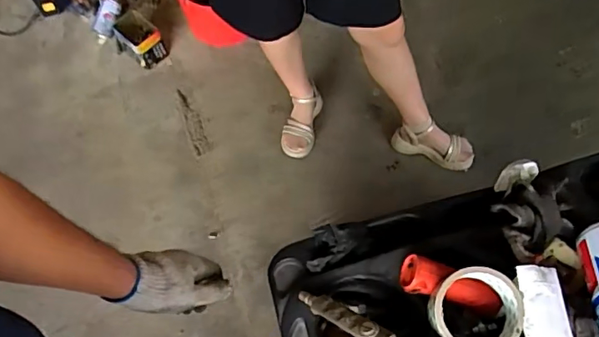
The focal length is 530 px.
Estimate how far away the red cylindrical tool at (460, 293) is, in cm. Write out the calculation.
Opposite edges: (400, 271), (501, 300)
True size across the line of sight ≈ 11.4 cm
Apparent size = √((501 - 400)² + (300 - 271)²) = 105 px
Depth = focal length × true size / apparent size = 530 × 11.4 / 105 = 57.5 cm
